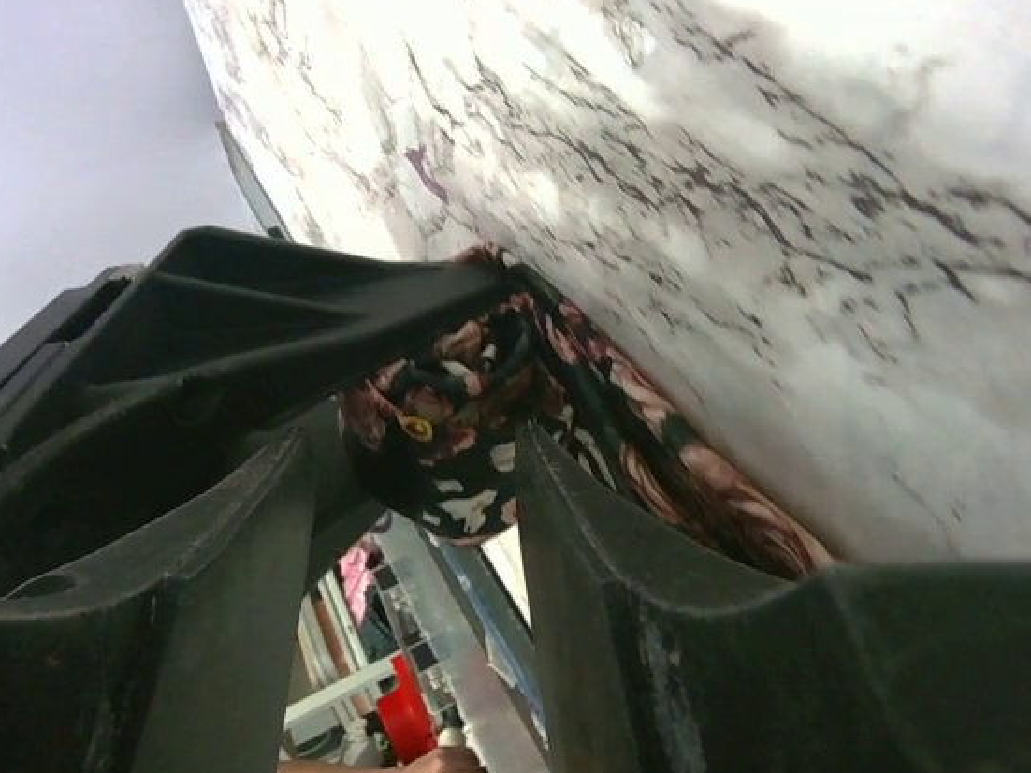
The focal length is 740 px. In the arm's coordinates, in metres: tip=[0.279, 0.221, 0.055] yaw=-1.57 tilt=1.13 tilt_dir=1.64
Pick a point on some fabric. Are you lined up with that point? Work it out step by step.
Fabric: pixel (440, 412)
Going straight down, the gripper lands at: (560, 375)
Gap right in the image ≈ -0.006 m
Gap up in the image ≈ -0.005 m
Image right, in the arm's axes = (cos(yaw), sin(yaw)) = (cos(-1.57), sin(-1.57)) = (0.001, -1.000)
Image up, in the arm's axes = (-sin(yaw), cos(yaw)) = (1.000, 0.001)
Move = gap right × image right + gap up × image up = -0.006 × (0.001, -1.000) + (-0.005) × (1.000, 0.001) = (-0.005, 0.006) m
Target = tip + move = (0.279, 0.221) + (-0.005, 0.006) = (0.274, 0.227) m
Length of the move = √((-0.005)² + 0.006²) = 0.008 m
Lined up (within 0.02 m)? 0.008 < 0.02, so yes
